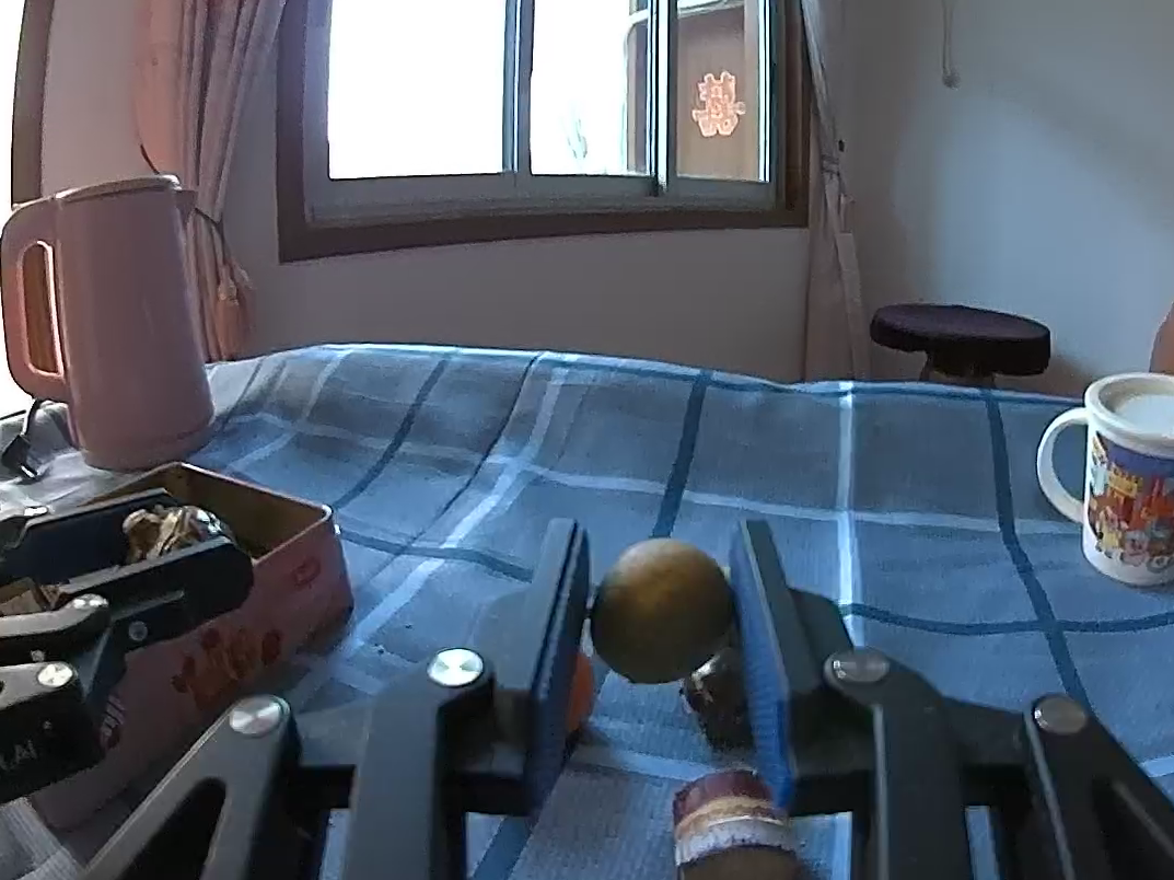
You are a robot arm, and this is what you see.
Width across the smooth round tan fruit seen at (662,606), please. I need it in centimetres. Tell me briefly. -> Maybe 2.3 centimeters.
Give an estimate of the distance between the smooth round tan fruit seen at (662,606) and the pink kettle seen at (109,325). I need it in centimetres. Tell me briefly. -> Looks like 52.3 centimeters.
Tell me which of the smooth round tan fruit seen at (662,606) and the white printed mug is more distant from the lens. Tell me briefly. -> The white printed mug sits farther back.
